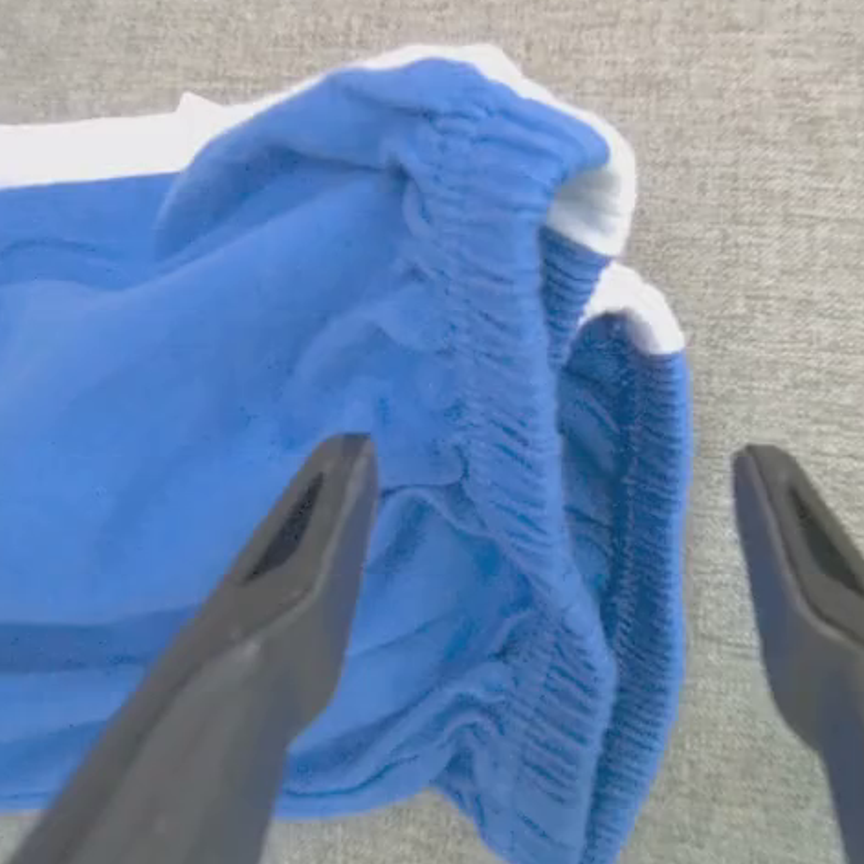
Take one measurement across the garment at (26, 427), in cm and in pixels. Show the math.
Actual span: about 13.7 cm
Opposite edges: (3, 806), (45, 127)
Apparent span = sqrt((45 - 3)^2 + (806 - 127)^2) = 680 px
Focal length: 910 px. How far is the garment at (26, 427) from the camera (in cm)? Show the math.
Distance = focal length * actual span / apparent span = 910 * 13.7 / 680 = 18.3 cm
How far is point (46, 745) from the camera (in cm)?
16.6
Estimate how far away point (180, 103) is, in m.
0.186
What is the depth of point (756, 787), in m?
0.144
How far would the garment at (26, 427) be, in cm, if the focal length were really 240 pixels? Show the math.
Distance = focal length * actual span / apparent span = 240 * 13.7 / 680 = 4.8 cm
